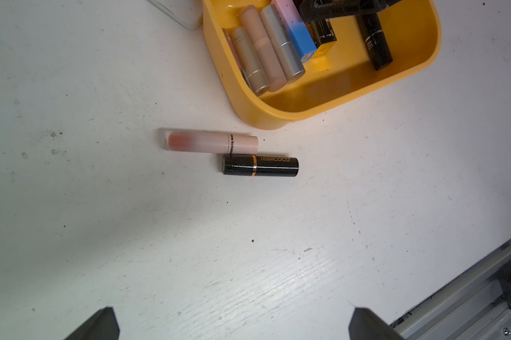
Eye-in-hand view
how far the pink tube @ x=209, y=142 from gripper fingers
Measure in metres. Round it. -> 0.16 metres.
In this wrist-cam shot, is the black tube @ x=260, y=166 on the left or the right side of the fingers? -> Right.
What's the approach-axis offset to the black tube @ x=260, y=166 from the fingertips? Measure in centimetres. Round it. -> 15 centimetres.
